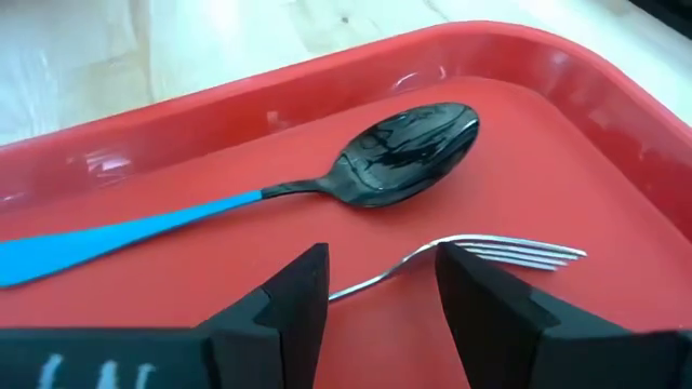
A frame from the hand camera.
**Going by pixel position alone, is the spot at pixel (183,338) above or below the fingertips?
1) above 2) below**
2

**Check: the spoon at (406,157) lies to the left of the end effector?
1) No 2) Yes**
1

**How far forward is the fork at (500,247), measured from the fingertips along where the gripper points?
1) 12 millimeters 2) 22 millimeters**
2

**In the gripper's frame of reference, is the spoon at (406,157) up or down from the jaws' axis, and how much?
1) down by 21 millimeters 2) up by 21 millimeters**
2

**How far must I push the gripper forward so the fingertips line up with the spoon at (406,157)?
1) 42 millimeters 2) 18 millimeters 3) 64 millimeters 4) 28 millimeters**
1

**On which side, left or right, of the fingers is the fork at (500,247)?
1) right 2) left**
1

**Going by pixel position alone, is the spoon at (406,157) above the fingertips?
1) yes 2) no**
1

